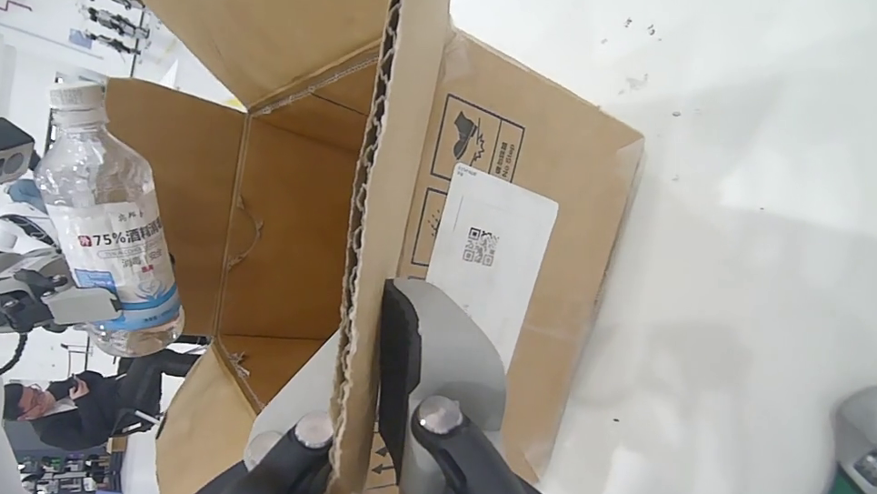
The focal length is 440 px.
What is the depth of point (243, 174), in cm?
37.6
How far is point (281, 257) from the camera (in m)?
0.419
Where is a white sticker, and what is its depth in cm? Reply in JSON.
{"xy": [494, 226], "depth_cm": 18.8}
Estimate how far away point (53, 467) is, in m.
4.496
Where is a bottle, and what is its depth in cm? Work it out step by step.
Position in the image: (94, 186)
Edge pixels: (62, 85), (153, 351)
Apparent size = sqrt((153 - 62)^2 + (351 - 85)^2) = 281 px
True size ≈ 17.7 cm
Distance from the camera = focal length * true size / apparent size = 440 * 17.7 / 281 = 27.7 cm
